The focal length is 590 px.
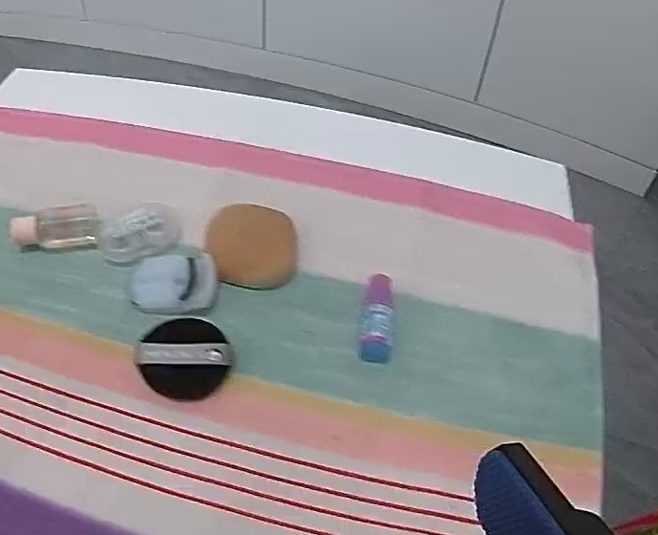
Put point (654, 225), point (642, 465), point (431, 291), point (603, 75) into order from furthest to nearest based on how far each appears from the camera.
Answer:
1. point (654, 225)
2. point (603, 75)
3. point (642, 465)
4. point (431, 291)

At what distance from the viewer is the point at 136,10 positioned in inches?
48.50

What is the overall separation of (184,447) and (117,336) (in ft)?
0.283

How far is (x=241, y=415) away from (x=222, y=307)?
0.249 ft

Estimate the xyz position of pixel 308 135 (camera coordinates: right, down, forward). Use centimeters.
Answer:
(-1.5, -11.0, 48.4)

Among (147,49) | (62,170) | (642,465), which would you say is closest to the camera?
(62,170)

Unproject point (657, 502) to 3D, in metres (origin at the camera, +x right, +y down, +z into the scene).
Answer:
(0.544, 0.364, 0.785)

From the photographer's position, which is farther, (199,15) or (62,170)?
(199,15)

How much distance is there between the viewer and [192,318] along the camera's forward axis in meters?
0.352

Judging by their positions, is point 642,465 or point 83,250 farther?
point 642,465

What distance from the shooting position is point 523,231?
17.45 inches

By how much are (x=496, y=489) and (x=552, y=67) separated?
3.723 ft

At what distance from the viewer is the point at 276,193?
438mm

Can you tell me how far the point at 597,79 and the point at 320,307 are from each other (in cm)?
95.1

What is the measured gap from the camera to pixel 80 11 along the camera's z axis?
1.262 meters

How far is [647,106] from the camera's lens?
1.047 meters

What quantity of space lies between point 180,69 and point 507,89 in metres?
0.744

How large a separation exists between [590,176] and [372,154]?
3.083ft

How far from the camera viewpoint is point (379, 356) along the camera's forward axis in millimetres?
356

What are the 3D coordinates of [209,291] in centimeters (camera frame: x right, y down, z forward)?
(-7.4, 1.5, 36.0)

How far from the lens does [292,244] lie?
392mm

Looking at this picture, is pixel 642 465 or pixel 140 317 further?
pixel 642 465

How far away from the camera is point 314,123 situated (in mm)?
494
